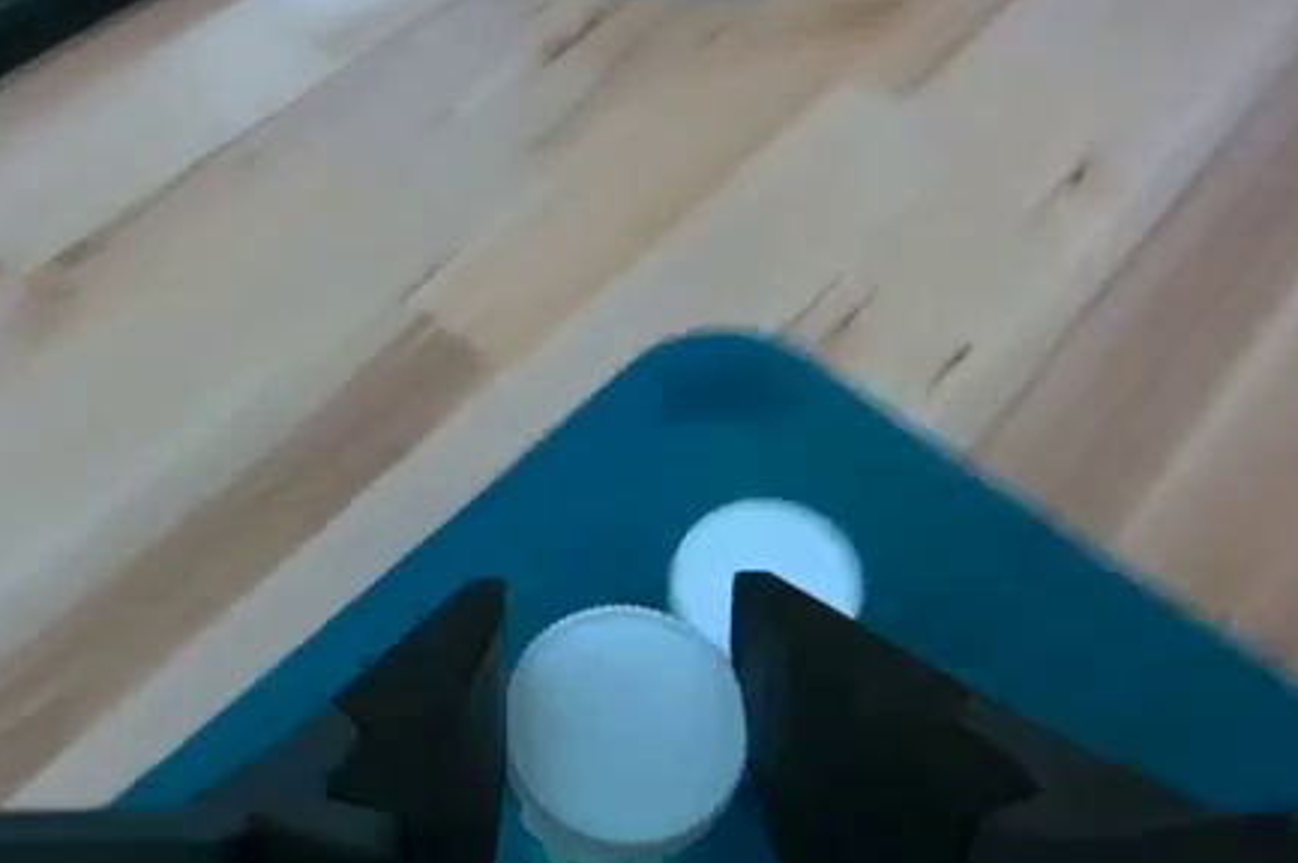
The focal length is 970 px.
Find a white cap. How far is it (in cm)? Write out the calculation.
Pixel: (622, 696)
Edges: (595, 608), (654, 853)
Span in pixels = √((654 - 595)² + (853 - 608)²) = 252 px
Real span ≈ 2.5 cm
Depth = focal length × real span / span in pixels = 970 × 2.5 / 252 = 9.6 cm
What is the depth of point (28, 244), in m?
0.287
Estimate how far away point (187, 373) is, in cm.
25.3
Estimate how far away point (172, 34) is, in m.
0.339
